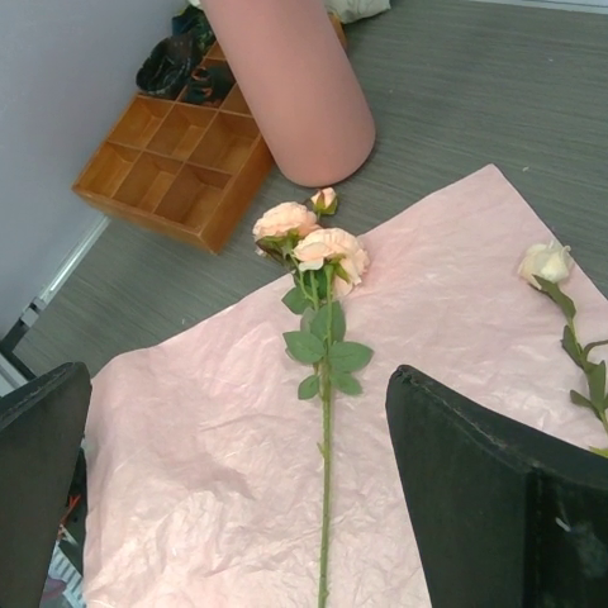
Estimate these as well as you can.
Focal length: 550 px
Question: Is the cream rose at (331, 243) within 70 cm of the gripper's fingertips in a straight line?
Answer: Yes

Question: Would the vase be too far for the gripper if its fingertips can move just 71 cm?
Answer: No

